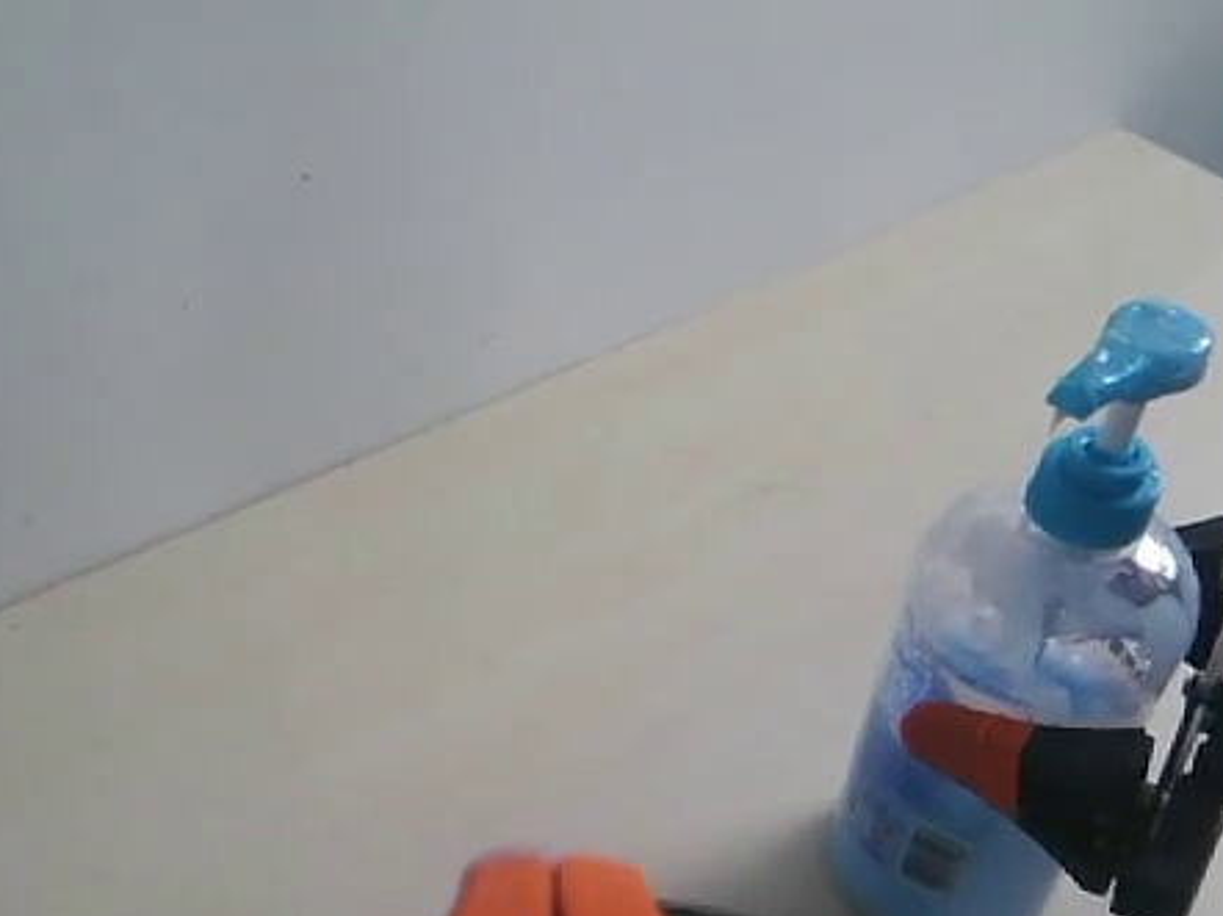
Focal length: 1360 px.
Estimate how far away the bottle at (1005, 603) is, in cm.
40.4
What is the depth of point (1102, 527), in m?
0.396
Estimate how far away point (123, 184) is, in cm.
52.9
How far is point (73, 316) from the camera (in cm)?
55.3
